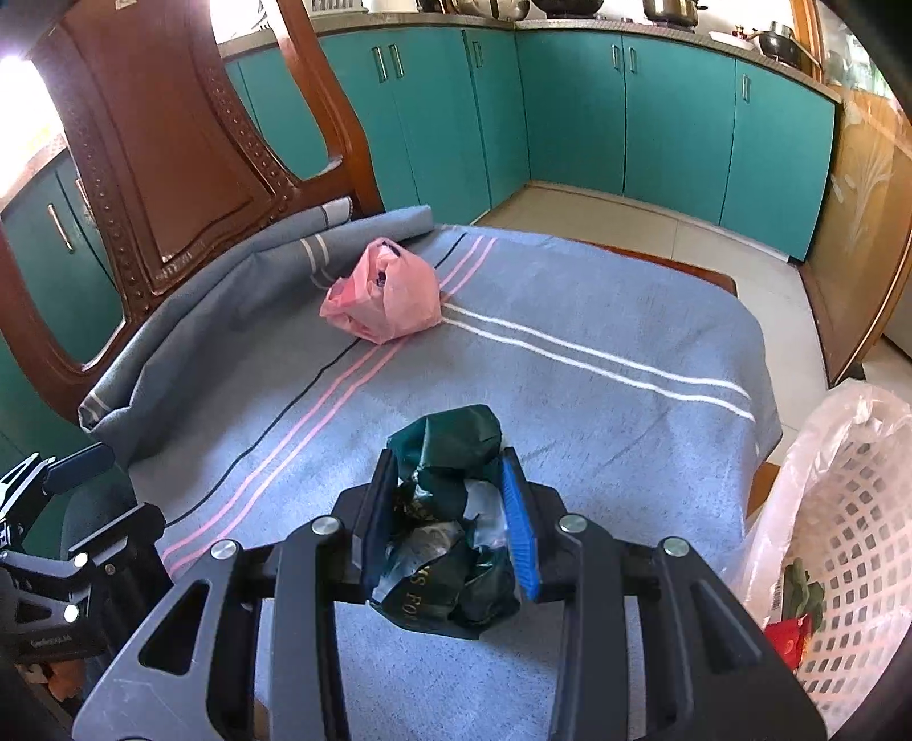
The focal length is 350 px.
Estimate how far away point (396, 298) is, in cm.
21.1
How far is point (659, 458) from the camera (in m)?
0.146
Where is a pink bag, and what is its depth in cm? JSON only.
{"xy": [391, 297], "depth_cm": 20.9}
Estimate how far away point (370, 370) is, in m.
0.230
